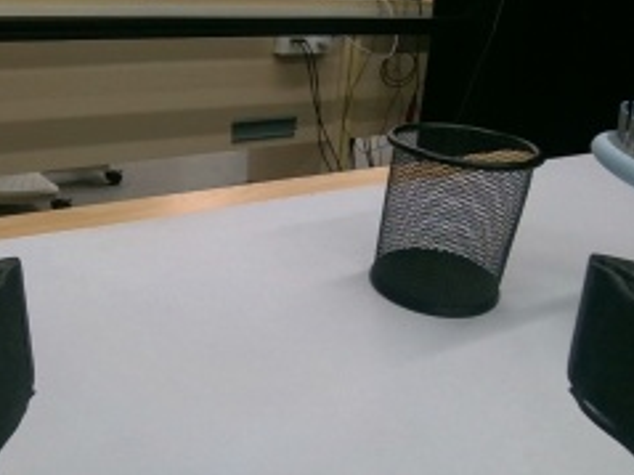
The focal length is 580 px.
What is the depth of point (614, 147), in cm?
33.6
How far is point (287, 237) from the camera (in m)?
0.445
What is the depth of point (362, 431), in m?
0.260
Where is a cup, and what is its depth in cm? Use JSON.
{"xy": [460, 171], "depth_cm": 30.9}
